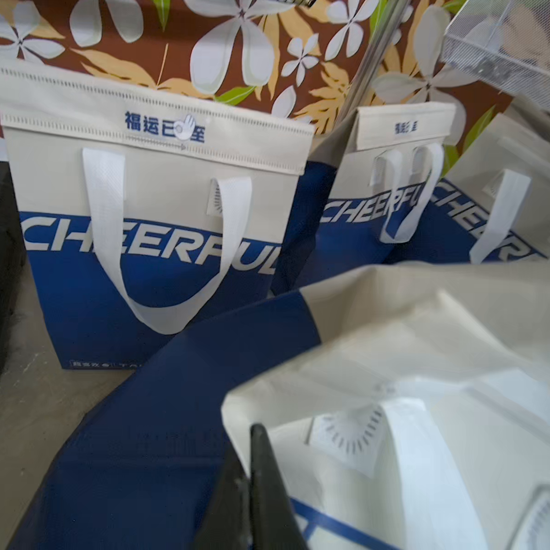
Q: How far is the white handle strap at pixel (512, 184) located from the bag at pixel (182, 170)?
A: Roughly 374 millimetres.
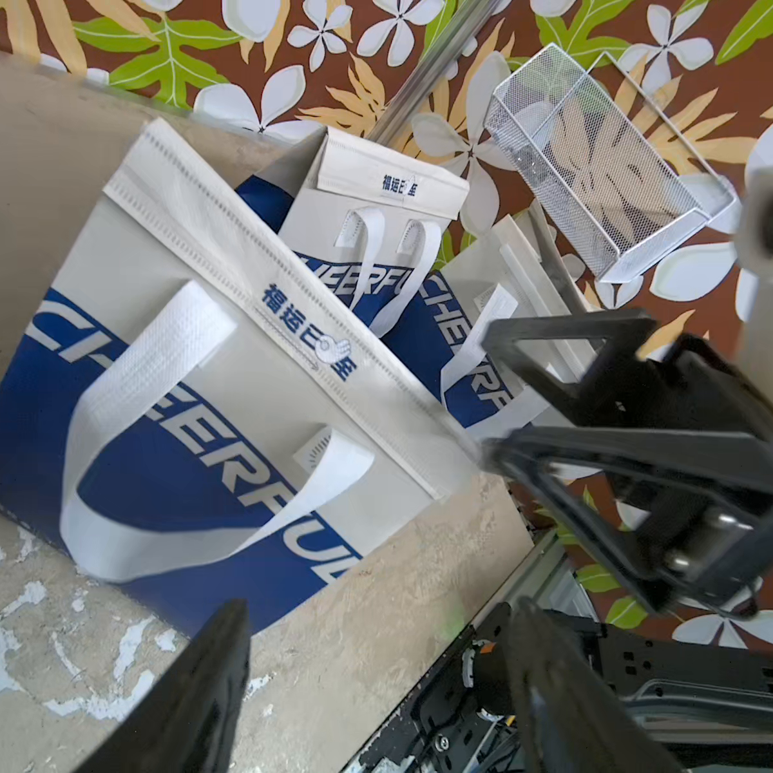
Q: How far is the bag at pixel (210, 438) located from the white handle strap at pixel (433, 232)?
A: Roughly 278 millimetres.
